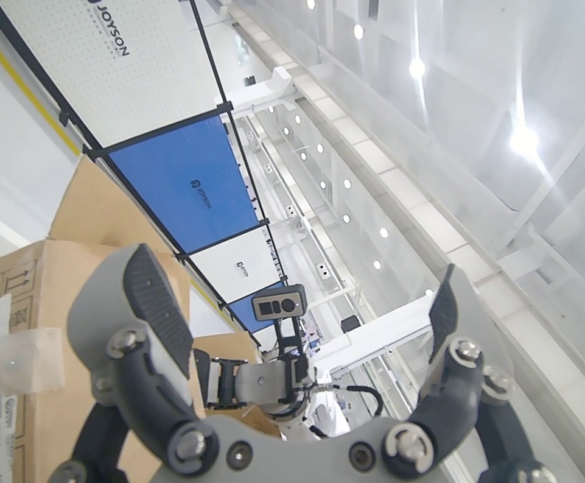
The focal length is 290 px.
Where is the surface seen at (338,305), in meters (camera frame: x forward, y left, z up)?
(7.450, -1.206, -1.653)

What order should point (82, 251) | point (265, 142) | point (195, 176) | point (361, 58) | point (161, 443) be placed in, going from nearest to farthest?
point (161, 443) → point (82, 251) → point (195, 176) → point (361, 58) → point (265, 142)

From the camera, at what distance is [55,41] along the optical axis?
1.693 meters

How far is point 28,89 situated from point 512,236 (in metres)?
5.960

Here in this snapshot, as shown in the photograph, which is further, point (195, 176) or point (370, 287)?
point (370, 287)

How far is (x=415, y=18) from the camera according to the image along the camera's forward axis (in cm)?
466.3

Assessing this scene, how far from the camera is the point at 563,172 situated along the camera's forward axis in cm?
358.9

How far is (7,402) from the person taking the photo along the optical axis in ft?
0.593

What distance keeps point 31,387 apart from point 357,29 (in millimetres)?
7260

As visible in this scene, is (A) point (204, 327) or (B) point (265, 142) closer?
(A) point (204, 327)

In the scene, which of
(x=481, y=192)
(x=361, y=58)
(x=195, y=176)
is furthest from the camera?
(x=361, y=58)

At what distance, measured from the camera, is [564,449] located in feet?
13.222

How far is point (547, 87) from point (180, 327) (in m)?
5.060

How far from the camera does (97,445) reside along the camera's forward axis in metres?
0.069

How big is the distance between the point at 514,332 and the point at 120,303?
5.627 metres

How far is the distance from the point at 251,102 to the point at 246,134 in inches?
46.80

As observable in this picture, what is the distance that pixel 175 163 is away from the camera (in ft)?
8.352

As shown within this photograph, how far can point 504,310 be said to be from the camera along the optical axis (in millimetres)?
4462

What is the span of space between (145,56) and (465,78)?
4537 mm

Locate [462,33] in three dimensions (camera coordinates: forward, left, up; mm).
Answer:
(4108, -2487, 3078)

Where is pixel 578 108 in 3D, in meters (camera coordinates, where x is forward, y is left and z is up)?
(3.197, -3.451, 1.620)

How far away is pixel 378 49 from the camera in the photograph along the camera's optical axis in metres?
5.605

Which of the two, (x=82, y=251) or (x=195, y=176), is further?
(x=195, y=176)
